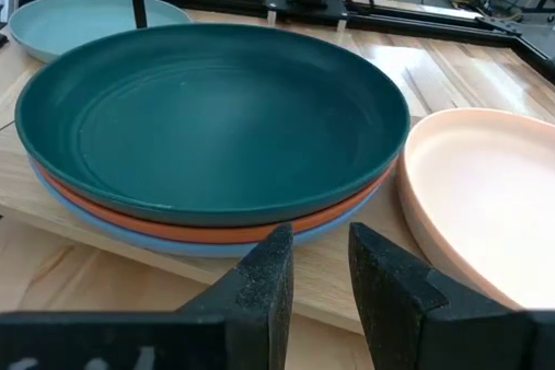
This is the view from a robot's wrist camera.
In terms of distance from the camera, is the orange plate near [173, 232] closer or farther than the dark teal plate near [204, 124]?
closer
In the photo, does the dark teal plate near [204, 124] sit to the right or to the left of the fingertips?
left
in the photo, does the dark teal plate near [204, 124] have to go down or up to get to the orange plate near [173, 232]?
down
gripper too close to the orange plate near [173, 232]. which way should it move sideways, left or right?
right
